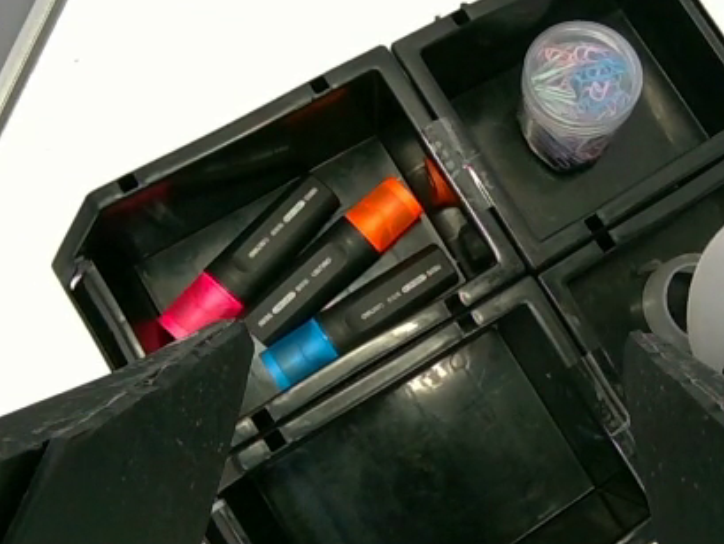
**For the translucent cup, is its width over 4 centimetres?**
Yes

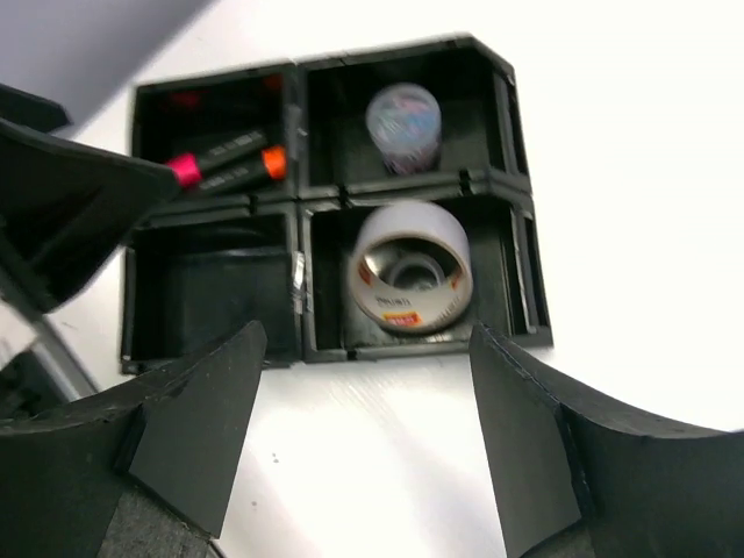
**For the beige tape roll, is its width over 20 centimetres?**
No

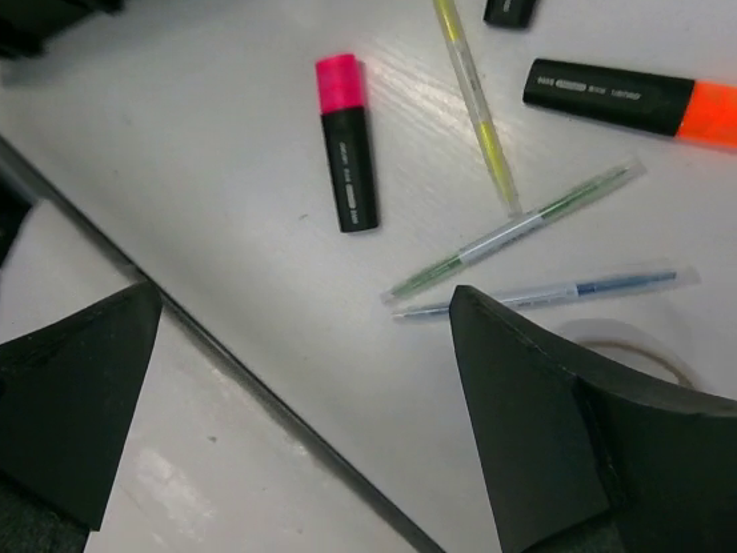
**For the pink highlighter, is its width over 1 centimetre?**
Yes

